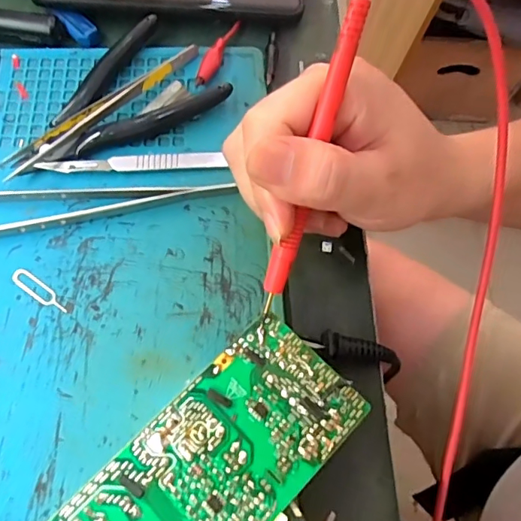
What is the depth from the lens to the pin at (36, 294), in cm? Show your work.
Opposite edges: (13, 272), (67, 313)
True span across the line of sight: about 3.3 cm
Apparent span = sqrt((67 - 13)^2 + (313 - 272)^2) = 68 px
Focal length: about 500 px
Distance = focal length * true span / apparent span = 500 * 3.3 / 68 = 24.3 cm
